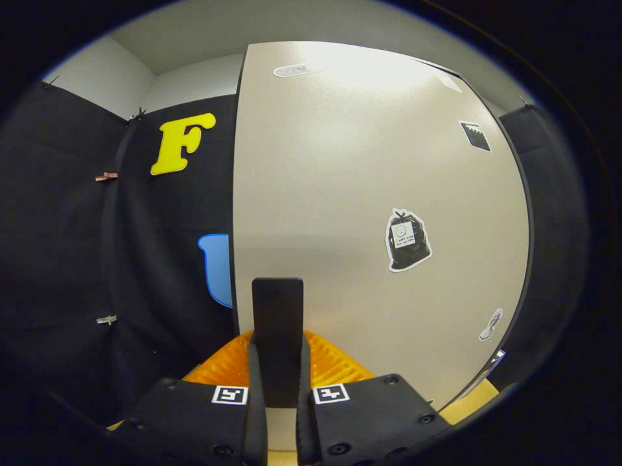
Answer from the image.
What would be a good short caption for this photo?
Gripper facing a stickered pale panel

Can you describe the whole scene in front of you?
A large, pale, glossy panel with several stickers on it fills much of the view, with black cloth hanging on both sides. A yellow letter F and part of a blue shape show against the cloth on the left. At the bottom are my gripper's black parts with orange fingers, and they appear to be holding a dark upright object.

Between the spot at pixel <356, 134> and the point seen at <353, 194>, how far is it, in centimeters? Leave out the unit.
7

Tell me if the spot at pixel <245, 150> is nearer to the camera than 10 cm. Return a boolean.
False

